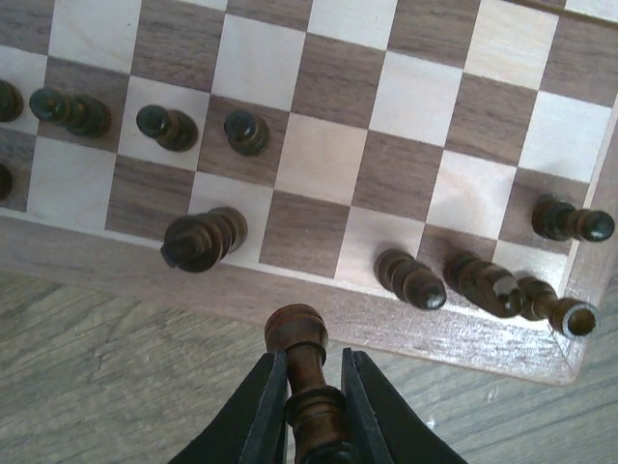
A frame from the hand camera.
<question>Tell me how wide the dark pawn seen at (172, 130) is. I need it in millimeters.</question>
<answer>12</answer>
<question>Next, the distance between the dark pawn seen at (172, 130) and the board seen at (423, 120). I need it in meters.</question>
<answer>0.09</answer>
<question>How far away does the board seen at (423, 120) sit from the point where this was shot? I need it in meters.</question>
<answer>0.15</answer>
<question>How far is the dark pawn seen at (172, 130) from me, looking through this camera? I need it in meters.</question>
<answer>0.12</answer>
